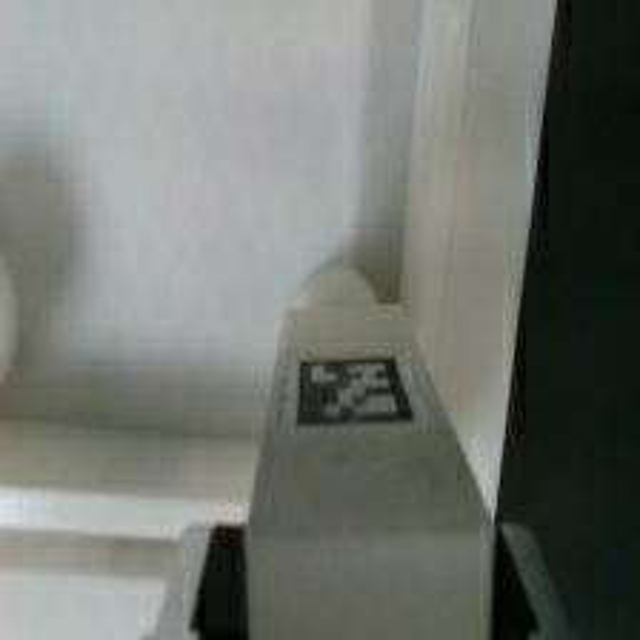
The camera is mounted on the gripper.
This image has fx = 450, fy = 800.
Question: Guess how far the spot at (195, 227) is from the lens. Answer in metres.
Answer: ~0.138 m

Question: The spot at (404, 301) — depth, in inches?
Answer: ~5.4 in

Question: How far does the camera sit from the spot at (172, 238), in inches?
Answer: ~5.4 in

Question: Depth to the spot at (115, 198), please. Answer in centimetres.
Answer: ~13.5 cm

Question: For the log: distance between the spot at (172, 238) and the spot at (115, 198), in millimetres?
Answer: ~17 mm

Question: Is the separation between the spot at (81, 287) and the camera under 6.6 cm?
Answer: No

